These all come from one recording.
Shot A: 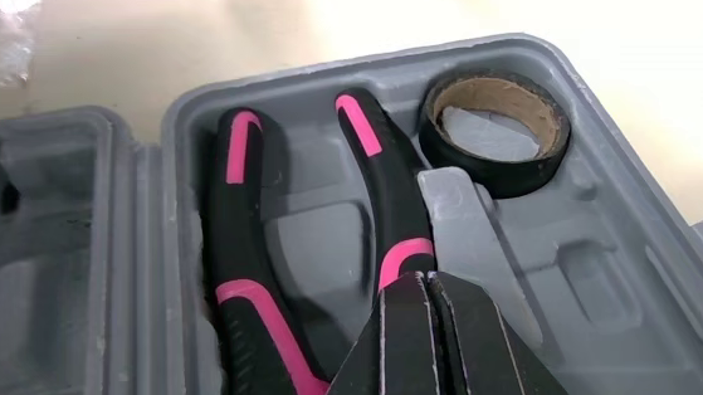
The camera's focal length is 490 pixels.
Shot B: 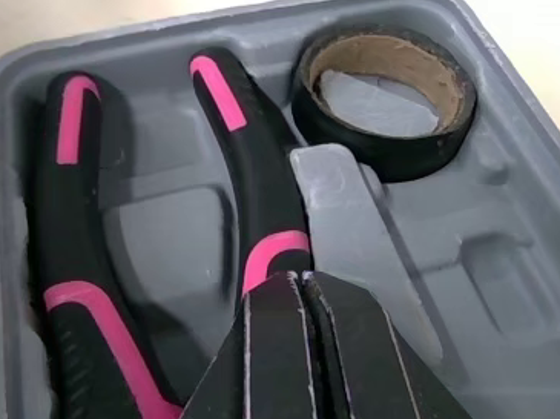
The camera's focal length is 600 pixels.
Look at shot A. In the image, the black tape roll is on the right.
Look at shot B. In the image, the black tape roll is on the right.
